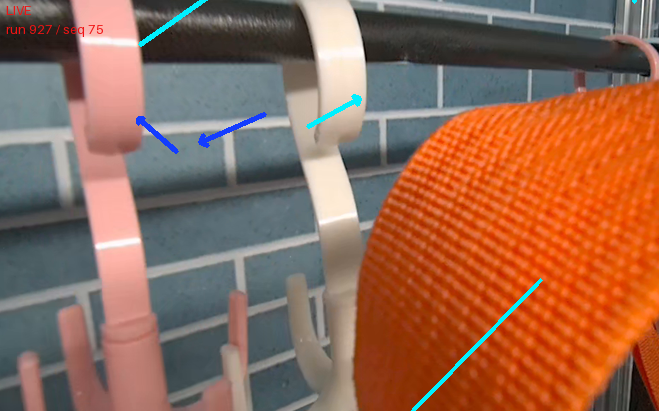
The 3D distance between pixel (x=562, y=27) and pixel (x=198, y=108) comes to 0.391 m.
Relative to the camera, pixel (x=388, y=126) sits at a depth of 0.381 m.
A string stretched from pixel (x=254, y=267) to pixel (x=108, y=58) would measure 0.254 m.
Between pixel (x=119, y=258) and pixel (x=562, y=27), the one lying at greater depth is pixel (x=562, y=27).
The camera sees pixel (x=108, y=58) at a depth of 0.099 m.
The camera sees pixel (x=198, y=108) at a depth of 0.308 m.
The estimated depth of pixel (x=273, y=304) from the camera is 0.353 m.
